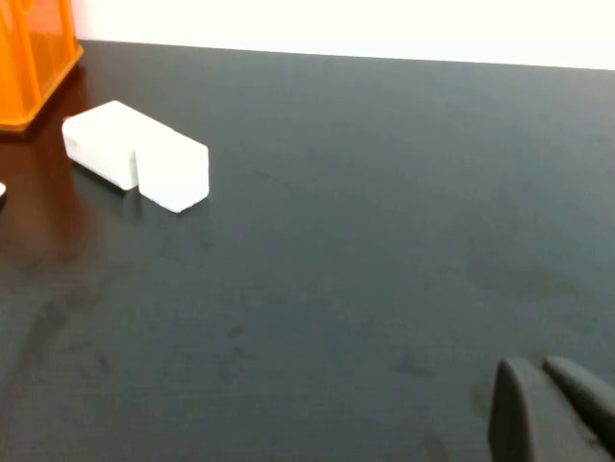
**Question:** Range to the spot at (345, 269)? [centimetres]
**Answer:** 32.1 cm

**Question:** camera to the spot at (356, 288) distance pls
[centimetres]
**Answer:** 31.1 cm

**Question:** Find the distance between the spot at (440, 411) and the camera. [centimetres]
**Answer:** 25.4 cm

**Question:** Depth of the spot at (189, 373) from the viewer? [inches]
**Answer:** 10.2 in

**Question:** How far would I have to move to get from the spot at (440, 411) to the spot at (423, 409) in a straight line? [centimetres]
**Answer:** 0.8 cm

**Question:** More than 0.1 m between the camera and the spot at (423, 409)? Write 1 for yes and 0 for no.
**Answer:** 1

